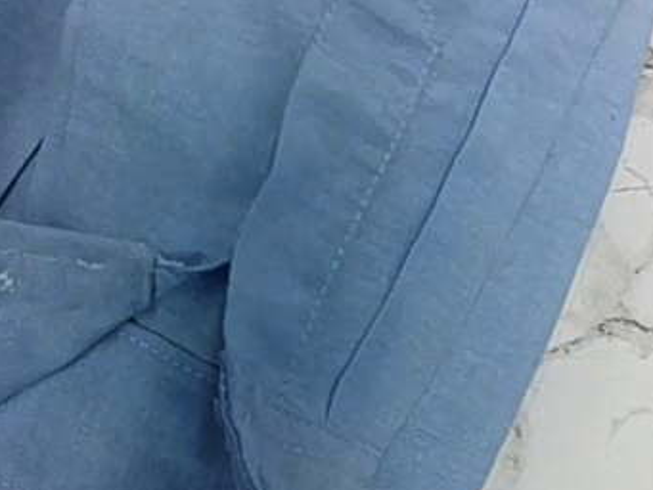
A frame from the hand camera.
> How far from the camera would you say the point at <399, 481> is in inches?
5.7in
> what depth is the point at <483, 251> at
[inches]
6.1in
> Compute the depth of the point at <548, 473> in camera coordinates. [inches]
6.2in
